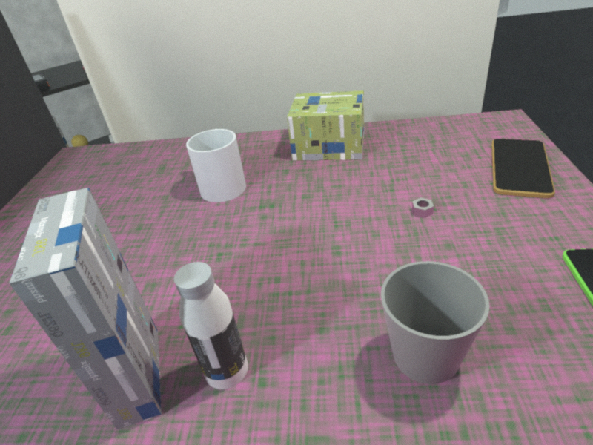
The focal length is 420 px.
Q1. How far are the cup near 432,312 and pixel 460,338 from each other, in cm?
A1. 8.9cm

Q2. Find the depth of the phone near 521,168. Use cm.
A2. 62.9cm

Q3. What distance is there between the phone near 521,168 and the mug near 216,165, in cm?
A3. 45.1cm

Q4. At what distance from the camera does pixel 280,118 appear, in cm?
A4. 107.9cm

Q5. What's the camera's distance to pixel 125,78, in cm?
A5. 103.2cm

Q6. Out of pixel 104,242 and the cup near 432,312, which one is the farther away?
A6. The cup near 432,312

